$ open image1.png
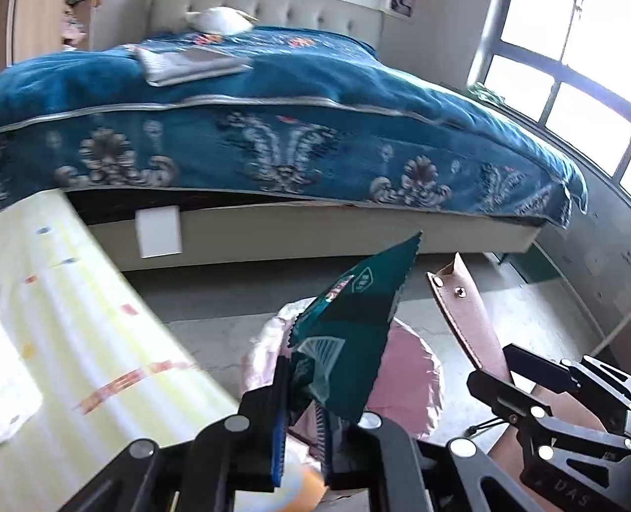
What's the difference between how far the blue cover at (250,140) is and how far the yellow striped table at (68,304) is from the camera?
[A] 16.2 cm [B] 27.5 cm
B
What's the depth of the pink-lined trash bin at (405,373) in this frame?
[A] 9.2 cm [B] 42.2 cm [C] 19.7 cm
B
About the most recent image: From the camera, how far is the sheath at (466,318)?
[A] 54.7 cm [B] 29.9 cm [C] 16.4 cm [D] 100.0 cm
C
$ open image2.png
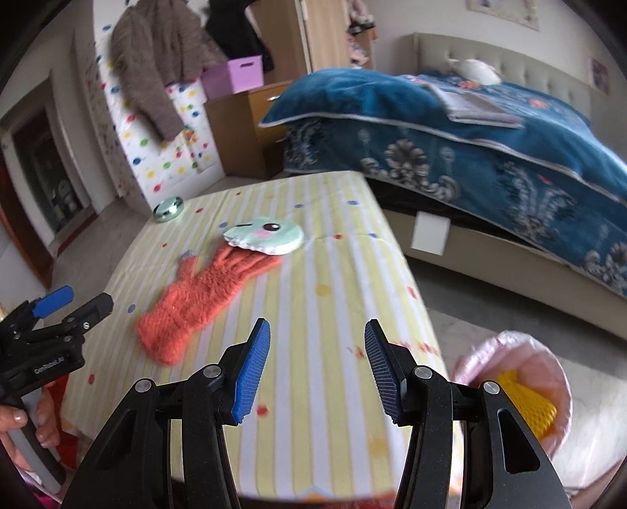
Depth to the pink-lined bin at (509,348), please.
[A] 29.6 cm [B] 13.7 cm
A
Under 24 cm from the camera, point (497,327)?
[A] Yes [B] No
B
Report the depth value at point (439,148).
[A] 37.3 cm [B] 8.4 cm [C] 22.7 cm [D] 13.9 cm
A
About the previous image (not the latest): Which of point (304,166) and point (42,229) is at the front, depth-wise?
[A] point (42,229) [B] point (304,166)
A
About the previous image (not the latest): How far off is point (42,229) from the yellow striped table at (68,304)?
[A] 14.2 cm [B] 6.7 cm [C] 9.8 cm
A
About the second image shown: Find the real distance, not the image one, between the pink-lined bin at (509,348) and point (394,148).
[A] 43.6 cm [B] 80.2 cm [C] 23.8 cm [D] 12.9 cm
A
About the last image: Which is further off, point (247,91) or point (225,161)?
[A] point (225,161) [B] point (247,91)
A
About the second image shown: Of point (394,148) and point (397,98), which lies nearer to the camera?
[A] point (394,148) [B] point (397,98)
B
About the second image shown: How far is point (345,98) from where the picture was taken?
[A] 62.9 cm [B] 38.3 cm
B
